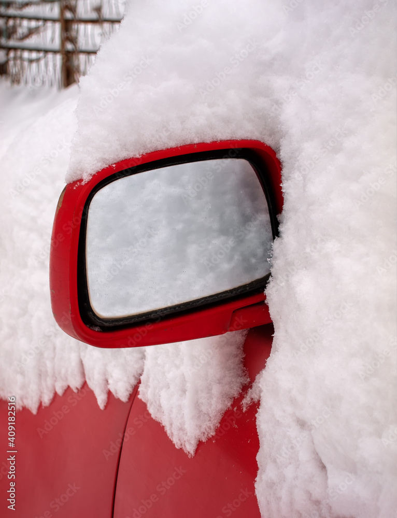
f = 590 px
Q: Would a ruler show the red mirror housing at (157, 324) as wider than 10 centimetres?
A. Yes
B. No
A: A
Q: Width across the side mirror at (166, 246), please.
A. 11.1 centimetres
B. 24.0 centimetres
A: B
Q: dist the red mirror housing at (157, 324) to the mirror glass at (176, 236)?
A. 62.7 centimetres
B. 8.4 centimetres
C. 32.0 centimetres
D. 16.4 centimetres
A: B
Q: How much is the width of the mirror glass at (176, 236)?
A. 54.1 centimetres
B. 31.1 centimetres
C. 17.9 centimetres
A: C
